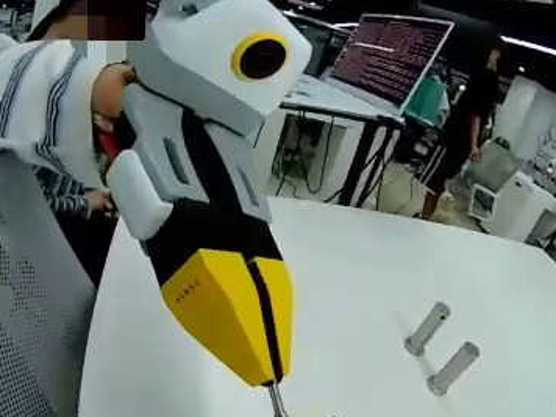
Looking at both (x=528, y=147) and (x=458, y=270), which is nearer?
(x=458, y=270)

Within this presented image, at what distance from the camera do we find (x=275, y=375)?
0.349 feet

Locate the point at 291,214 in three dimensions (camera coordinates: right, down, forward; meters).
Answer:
(0.021, 0.010, 0.523)

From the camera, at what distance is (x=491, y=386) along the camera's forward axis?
28.8 centimetres

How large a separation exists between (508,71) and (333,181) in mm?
5042

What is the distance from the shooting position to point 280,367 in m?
0.107

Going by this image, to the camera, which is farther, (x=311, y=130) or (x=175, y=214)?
(x=311, y=130)

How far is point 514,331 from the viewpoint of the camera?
397 mm

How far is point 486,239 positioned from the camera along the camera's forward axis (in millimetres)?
703

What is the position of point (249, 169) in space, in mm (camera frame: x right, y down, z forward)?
(-15, -21, 173)

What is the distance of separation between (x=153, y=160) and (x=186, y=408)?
0.194 m

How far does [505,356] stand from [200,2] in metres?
0.497

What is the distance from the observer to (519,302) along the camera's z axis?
48.3cm

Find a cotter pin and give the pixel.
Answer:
[280,413]

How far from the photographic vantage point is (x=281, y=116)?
6.354 feet

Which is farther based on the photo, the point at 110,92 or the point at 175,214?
the point at 110,92

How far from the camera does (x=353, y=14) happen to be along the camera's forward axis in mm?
4747

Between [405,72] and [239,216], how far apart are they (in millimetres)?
604
